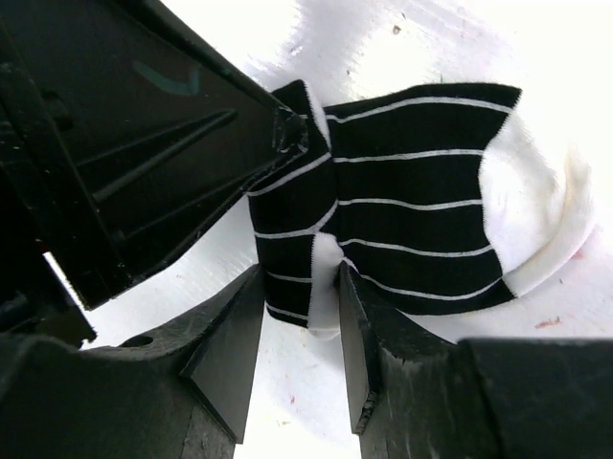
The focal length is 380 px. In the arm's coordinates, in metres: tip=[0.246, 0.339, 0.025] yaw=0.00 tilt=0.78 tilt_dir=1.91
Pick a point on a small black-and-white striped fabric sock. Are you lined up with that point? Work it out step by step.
Small black-and-white striped fabric sock: pixel (435, 186)
Spot straight below the gripper: (300, 274)
Offset right in the image ≈ 0.049 m
Offset up in the image ≈ 0.035 m
Image right, in the arm's axes = (cos(yaw), sin(yaw)) = (cos(0.00), sin(0.00)) = (1.000, 0.000)
Image up, in the arm's axes = (-sin(yaw), cos(yaw)) = (0.000, 1.000)
Move = offset right × image right + offset up × image up = 0.049 × (1.000, 0.000) + 0.035 × (0.000, 1.000) = (0.049, 0.035) m
Target = tip + move = (0.246, 0.339) + (0.049, 0.035) = (0.295, 0.374) m
Length of the move = √(0.049² + 0.035²) = 0.060 m
Lined up (within 0.02 m)? 0.060 ≥ 0.02, so no
